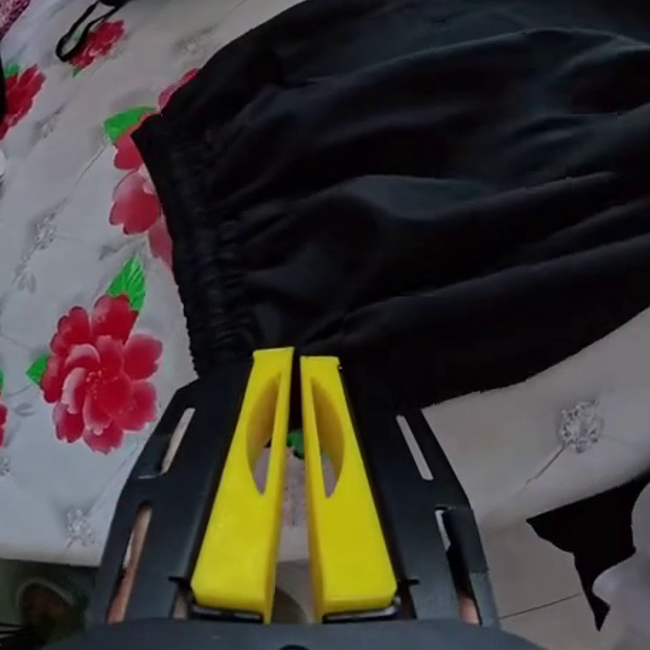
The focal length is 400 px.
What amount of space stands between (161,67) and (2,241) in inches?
11.27

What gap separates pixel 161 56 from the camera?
39.0 cm

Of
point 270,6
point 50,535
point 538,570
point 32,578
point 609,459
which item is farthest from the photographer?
point 538,570

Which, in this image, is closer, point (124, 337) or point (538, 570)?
point (124, 337)

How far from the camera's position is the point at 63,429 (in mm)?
330

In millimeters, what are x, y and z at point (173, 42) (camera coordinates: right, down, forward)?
(-174, -341, 392)

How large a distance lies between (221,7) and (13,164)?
1.102 ft

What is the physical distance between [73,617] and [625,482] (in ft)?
3.334

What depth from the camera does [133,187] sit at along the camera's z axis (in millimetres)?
362

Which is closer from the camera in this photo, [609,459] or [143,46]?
[609,459]

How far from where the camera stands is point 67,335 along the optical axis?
0.351 meters

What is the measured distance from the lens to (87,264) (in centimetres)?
35.9

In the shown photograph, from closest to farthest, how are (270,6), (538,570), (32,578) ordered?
(270,6)
(32,578)
(538,570)

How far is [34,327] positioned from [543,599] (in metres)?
1.491

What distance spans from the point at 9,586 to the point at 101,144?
1.066 meters

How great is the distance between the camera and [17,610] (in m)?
0.671

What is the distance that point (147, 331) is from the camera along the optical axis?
1.089 feet

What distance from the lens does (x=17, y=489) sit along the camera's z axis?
1.080ft

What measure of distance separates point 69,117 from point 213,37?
8.06 inches

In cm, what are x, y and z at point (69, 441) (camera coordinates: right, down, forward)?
(-24.5, 10.8, 32.5)

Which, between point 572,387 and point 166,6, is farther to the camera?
point 166,6

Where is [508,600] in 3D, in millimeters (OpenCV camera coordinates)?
(598, 858, 1012)

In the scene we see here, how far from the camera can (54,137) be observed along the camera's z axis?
1.324 ft
